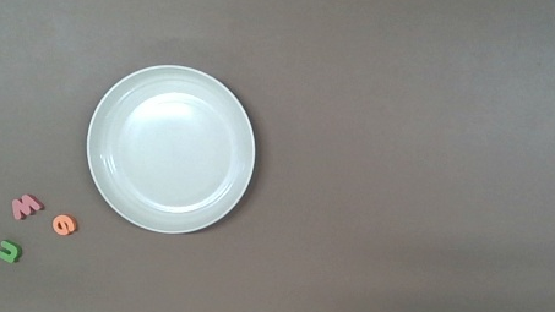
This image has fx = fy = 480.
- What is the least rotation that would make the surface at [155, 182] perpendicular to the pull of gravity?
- 0 degrees
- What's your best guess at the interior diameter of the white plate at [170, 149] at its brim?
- 19 cm
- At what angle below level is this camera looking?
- 86 degrees
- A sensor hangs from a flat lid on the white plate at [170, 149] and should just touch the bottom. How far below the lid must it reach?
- 2 cm
